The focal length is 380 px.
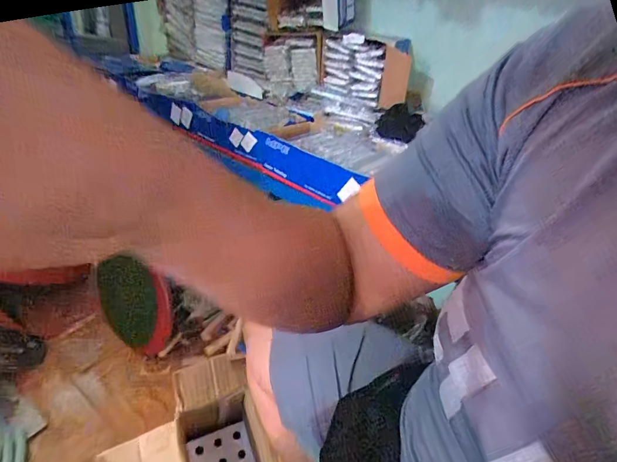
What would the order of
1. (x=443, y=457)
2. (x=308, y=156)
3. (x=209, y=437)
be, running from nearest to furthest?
(x=443, y=457) < (x=209, y=437) < (x=308, y=156)

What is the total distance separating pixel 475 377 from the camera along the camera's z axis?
24.4 cm

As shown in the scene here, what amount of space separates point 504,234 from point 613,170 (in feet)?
0.22

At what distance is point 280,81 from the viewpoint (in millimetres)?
1011

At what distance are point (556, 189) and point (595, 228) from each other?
1.12 inches

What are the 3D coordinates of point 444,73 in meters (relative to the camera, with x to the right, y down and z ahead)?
(0.318, -0.369, 0.880)

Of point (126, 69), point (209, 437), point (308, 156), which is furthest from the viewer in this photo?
point (126, 69)

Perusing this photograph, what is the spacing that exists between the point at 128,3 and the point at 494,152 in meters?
1.14

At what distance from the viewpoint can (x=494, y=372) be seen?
0.23 meters

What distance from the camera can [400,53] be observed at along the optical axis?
0.89 meters

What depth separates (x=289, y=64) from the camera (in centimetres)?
97.6

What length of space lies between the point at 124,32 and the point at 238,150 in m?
0.82

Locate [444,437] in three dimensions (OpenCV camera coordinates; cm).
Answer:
(10.2, 15.4, 28.2)

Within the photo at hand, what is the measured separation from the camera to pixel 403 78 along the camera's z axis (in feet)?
3.08

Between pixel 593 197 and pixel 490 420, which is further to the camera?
pixel 490 420

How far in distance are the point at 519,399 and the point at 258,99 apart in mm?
844

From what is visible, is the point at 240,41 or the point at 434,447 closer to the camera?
the point at 434,447

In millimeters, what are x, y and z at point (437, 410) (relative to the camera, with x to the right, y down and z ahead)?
(100, 139, 291)

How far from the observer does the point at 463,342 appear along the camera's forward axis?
258mm

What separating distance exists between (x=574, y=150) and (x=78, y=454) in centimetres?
120.1

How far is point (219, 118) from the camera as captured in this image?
2.521 feet

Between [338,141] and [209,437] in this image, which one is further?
[338,141]

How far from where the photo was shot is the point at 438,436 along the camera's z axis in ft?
0.95
